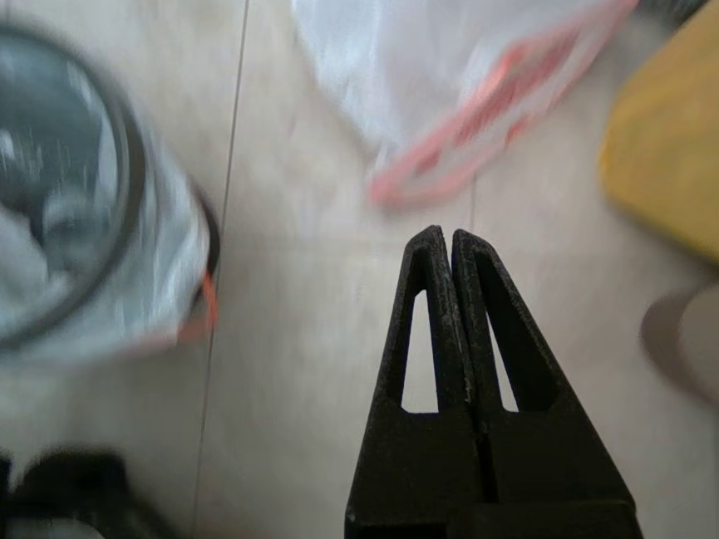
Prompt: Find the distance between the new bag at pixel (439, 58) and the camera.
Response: 577 millimetres

